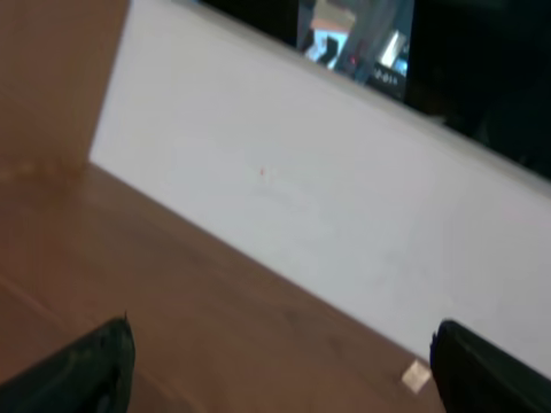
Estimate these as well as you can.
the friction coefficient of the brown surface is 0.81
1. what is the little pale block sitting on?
the brown surface
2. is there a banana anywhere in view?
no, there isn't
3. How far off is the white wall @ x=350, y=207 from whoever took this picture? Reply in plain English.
0.652 m, roughly.
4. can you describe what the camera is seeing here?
it's a blurry, tilted view of a brown surface with a big plain white panel rising behind it. two dark gripper fingers poke in from the bottom corners, and a small pale block sits near the right one. above the panel it's mostly dark, with a few bright bits of background showing.
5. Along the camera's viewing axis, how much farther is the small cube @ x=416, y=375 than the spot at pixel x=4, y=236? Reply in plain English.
Estimated 0.082 m.
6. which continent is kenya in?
kenya is in africa.
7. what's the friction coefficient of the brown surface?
the brown surface has a friction coefficient of 0.81.
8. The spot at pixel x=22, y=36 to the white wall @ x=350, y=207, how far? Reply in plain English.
Just about 0.559 m.
